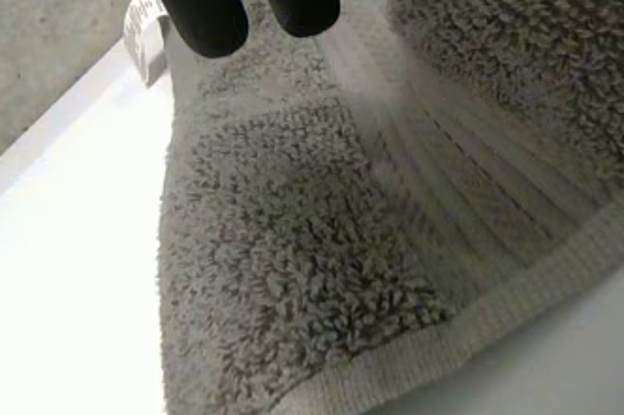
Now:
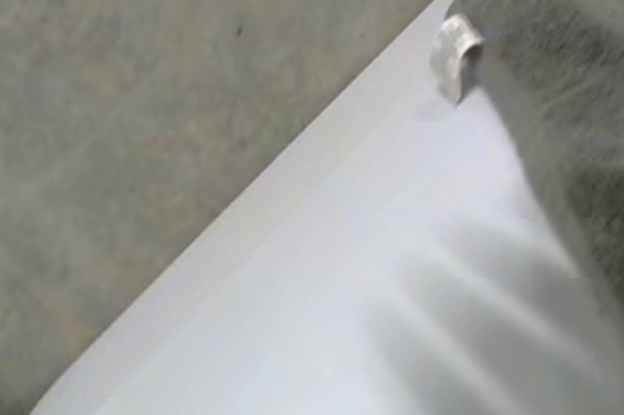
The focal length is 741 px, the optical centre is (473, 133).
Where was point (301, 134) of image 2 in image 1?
[21, 136]
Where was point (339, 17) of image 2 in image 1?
[62, 3]
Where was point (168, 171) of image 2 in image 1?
out of view
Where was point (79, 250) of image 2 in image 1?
out of view
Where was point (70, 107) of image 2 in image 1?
out of view
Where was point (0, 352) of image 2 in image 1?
out of view
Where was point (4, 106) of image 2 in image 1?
out of view
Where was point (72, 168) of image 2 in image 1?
out of view
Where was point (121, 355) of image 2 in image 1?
out of view
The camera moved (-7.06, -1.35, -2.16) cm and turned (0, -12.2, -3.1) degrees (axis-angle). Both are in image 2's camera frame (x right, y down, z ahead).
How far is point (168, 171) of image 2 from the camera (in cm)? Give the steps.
Same point in image 1: out of view, so can't triangulate
Estimated depth ≈ 61.8 cm
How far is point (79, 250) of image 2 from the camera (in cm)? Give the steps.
Same point in image 1: out of view, so can't triangulate
Estimated depth ≈ 59.8 cm
